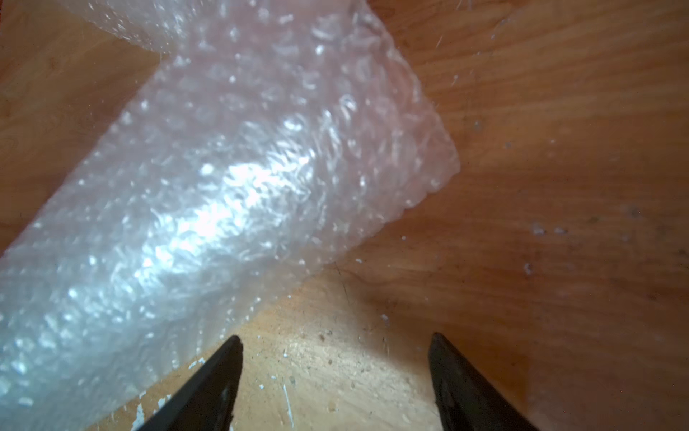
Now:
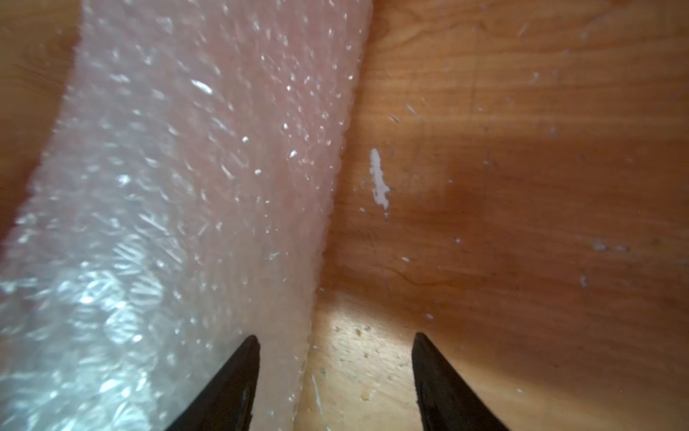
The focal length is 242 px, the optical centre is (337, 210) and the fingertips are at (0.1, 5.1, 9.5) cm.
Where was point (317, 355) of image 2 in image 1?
[287, 363]
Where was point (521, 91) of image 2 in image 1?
[445, 93]
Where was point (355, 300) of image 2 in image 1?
[317, 305]
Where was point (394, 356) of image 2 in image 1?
[355, 361]
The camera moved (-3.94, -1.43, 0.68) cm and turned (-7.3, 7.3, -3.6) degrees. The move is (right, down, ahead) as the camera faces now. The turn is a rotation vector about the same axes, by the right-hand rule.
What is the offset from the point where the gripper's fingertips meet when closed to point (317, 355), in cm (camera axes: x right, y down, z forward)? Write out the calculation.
Match in image 1: (287, 363)
Lens distortion: small
With the camera's turn undone = (287, 363) rotated by (7.3, -7.3, 3.6) degrees = (250, 323)
Parallax in x = 250 - 317 = -67 px
Pixels from centre = 250 - 337 = -87 px
Depth = (focal length * move right - pixels from centre * move ahead) / parallax = (242 * (-3.94) - (-87) * 0.68) / (-67) = (-953.48 - (-59.16)) / (-67) = -894.32 / (-67) = 13.3 cm
Right of the camera ≈ -1.1 cm
Down from the camera ≈ 7.4 cm
Offset = (right, down, depth) - fingertips = (-1.1, 7.4, 13.3) - (0.1, 5.1, 9.5) = (-1.2, 2.3, 3.8) cm
Between the fingers? no
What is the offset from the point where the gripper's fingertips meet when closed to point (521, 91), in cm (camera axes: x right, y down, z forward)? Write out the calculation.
Match in image 1: (445, 93)
Lens distortion: small
With the camera's turn undone = (445, 93) rotated by (7.3, -7.3, 3.6) degrees = (424, 66)
Parallax in x = 424 - 521 = -97 px
Pixels from centre = 424 - 337 = 87 px
Depth = (focal length * move right - pixels from centre * move ahead) / parallax = (242 * (-3.94) - 87 * 0.68) / (-97) = (-953.48 - 59.16) / (-97) = -1012.64 / (-97) = 10.4 cm
Right of the camera ≈ 8.0 cm
Down from the camera ≈ -4.8 cm
Offset = (right, down, depth) - fingertips = (8.0, -4.8, 10.4) - (0.1, 5.1, 9.5) = (7.9, -9.9, 0.9) cm
Between the fingers? no
